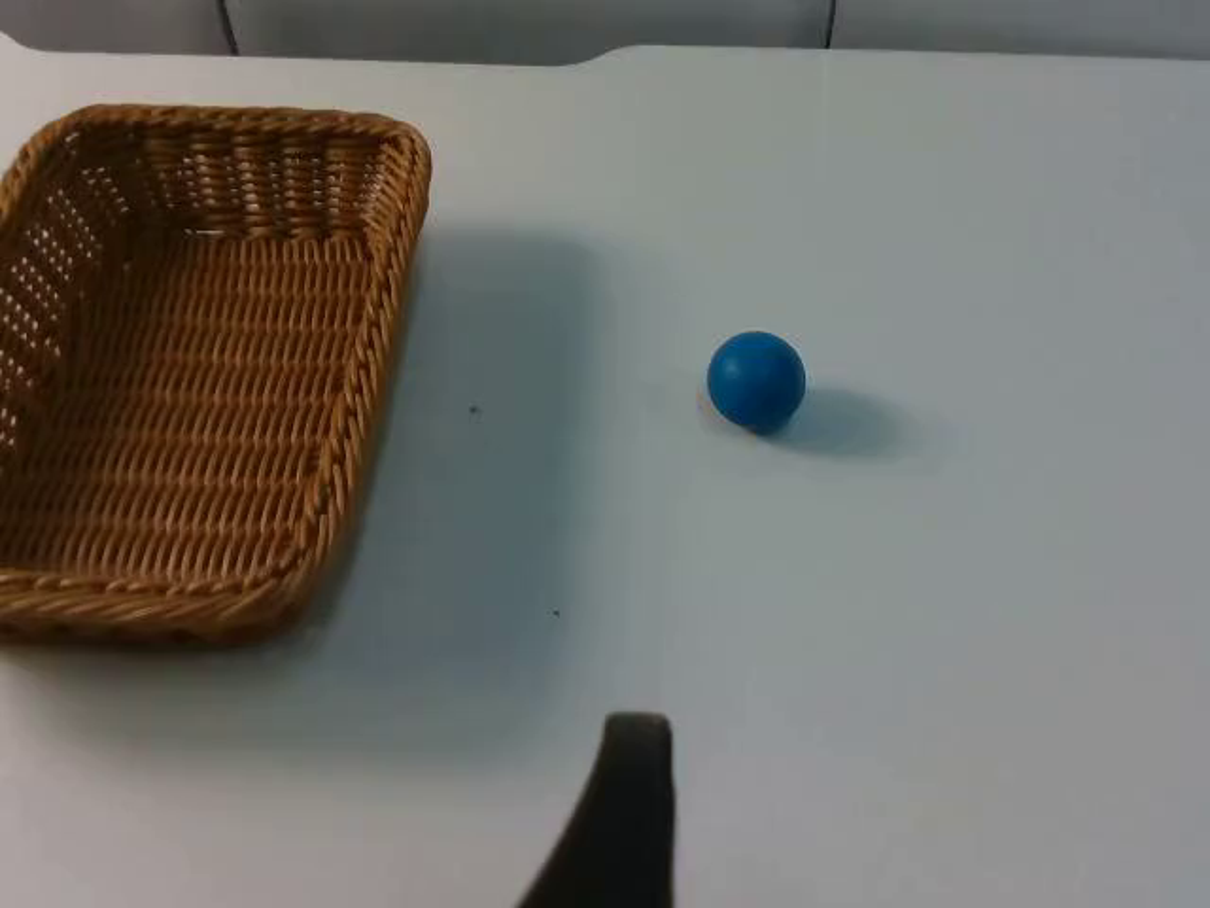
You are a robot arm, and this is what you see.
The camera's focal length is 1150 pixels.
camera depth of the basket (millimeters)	596
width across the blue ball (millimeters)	43
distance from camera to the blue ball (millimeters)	500
